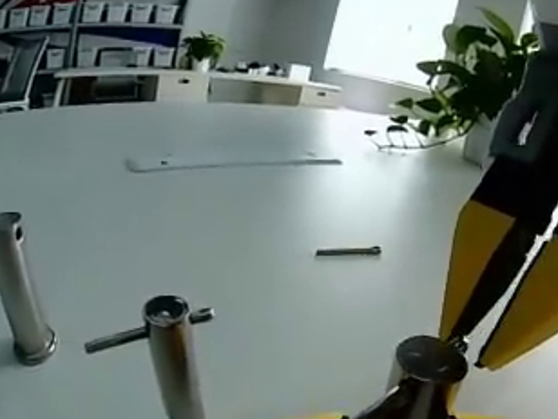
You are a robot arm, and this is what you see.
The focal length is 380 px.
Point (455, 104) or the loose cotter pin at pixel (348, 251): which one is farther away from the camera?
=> The farther one is point (455, 104).
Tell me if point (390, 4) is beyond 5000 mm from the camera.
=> no
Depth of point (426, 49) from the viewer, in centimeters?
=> Looks like 308.7 cm.
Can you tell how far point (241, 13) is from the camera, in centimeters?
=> Maybe 514.2 cm.
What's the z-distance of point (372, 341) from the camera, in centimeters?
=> Close to 18.6 cm.
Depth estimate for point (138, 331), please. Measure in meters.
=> Roughly 0.096 m.
